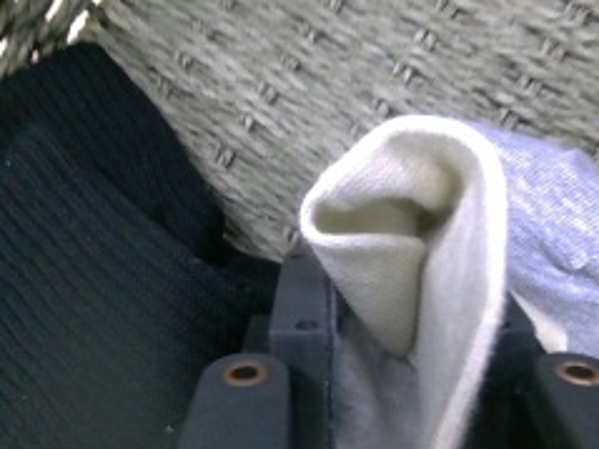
How much distance separates the camera from the folded black sock near 13,317?
a: 0.258 m
b: 0.560 m
c: 0.055 m
d: 0.119 m
d
At what distance from the camera does point 537,56 appear?
a: 0.133 m
b: 0.068 m
a
Is point 221,53 or point 139,387 the nearer one?
a: point 139,387
b: point 221,53
a
How far apart, point to point, are the folded black sock near 13,317 and point 221,53?
a: 0.677 m
b: 0.084 m
c: 0.168 m
d: 0.337 m
b
Compute the depth of point 221,161 in camera coordinates.
a: 0.148 m
b: 0.300 m
c: 0.605 m
d: 1.221 m
a
